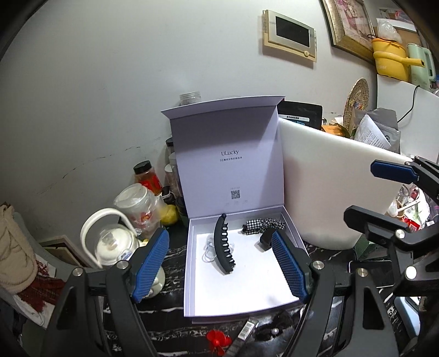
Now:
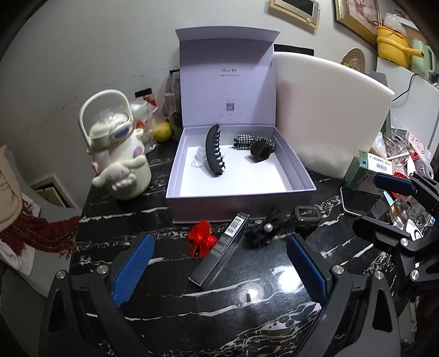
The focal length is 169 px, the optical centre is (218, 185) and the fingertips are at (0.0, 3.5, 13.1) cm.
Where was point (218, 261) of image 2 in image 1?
out of view
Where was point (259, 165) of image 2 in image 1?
[269, 254]
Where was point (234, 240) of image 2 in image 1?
[246, 340]
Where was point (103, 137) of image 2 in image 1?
[111, 264]
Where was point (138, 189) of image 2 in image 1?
[155, 293]
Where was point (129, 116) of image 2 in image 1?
[132, 233]
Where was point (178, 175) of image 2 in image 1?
[191, 285]
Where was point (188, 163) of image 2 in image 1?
[199, 257]
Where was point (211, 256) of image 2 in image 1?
[227, 355]
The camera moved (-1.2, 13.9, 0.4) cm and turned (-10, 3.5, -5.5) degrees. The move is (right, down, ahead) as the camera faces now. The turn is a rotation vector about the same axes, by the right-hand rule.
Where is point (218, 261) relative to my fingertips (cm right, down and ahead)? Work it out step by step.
Match in image 1: out of view, so can't triangulate
Estimated depth ≈ 18.9 cm
Right of the camera ≈ -0.1 cm
Down from the camera ≈ 9.1 cm
From the fingertips = (right, down, depth) − fingertips = (-0.1, 9.1, 18.9) − (0.0, 3.5, 13.1) = (-0.1, 5.6, 5.8) cm
Would closing now pinch that exact spot? no
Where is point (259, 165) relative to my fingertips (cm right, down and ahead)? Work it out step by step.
Match in image 1: (269, 254)
Lens distortion: too large to triangulate
Estimated depth ≈ 35.8 cm
Right of the camera ≈ 9.0 cm
Down from the camera ≈ -4.4 cm
From the fingertips = (right, down, depth) − fingertips = (9.0, -4.4, 35.8) − (0.0, 3.5, 13.1) = (9.0, -7.9, 22.7) cm
Would closing now pinch that exact spot? no
